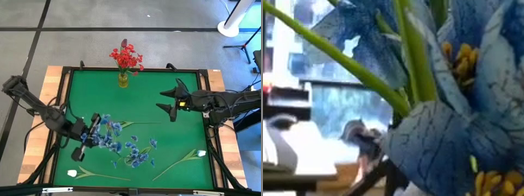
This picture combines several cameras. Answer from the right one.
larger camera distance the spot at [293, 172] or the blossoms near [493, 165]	The spot at [293, 172]
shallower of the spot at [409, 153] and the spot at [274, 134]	The spot at [409, 153]
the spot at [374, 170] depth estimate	65 centimeters
